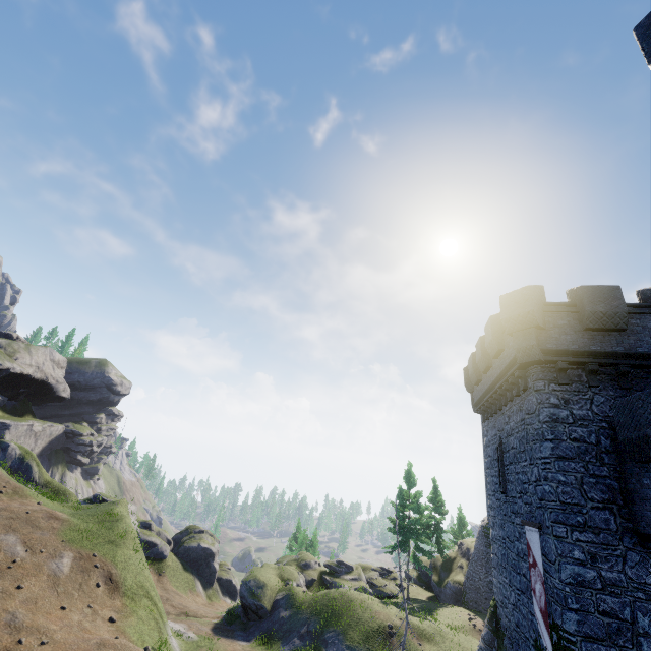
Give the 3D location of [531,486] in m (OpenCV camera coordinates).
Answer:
(8.17, 6.40, 12.91)

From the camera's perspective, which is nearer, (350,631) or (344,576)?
(350,631)

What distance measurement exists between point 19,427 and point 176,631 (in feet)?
159

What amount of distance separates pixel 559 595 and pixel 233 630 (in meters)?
23.9

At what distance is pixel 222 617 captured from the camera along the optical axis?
2711 cm

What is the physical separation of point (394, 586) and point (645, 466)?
33.8m

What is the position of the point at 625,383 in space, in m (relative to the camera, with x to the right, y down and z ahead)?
(11.09, 2.17, 12.05)

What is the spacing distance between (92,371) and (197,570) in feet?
176

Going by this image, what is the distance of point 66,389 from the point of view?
62906 millimetres

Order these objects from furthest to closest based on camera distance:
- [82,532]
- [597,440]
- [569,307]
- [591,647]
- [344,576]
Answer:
[344,576]
[82,532]
[569,307]
[597,440]
[591,647]

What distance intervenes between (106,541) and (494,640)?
21.7 m

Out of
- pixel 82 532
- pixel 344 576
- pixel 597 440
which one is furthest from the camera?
pixel 344 576

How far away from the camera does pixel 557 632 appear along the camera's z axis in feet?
34.0

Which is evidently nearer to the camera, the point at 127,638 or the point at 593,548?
the point at 593,548

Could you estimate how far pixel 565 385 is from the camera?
12555mm

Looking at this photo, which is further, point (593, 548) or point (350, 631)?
point (350, 631)

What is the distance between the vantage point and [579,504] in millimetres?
10945

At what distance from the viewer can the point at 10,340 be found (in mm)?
56094

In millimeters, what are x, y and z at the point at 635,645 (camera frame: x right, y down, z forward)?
(8861, 9152, 9312)

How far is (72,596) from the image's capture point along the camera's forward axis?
14633 millimetres

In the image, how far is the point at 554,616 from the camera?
10.6 m

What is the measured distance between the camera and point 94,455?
7400 centimetres

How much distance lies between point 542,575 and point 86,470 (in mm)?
90921
